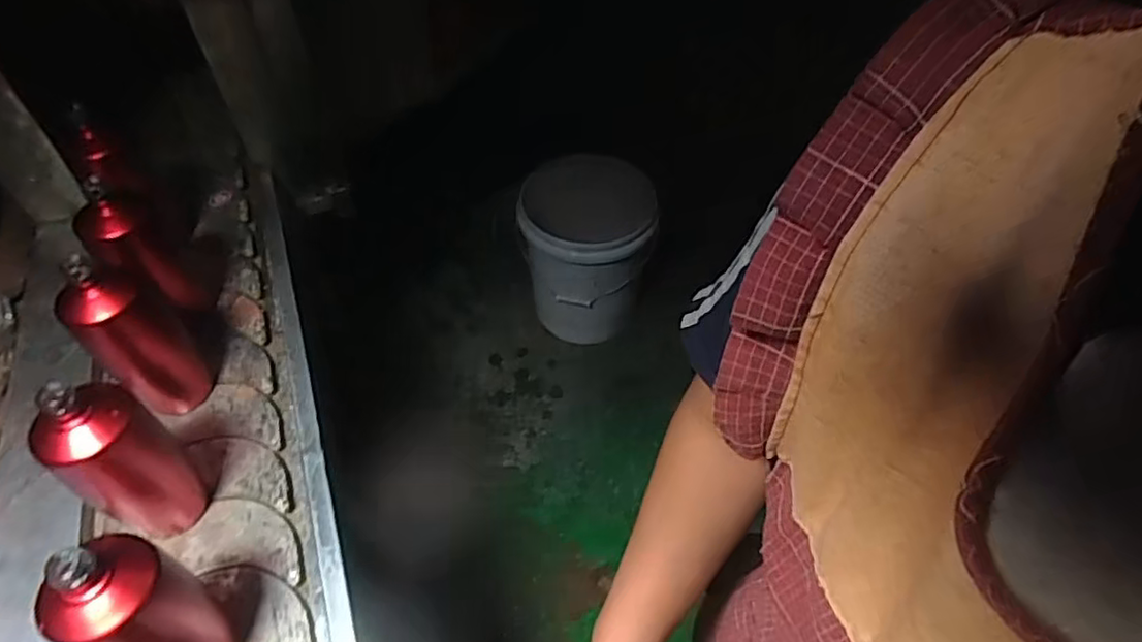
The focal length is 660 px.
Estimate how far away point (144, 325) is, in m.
0.653
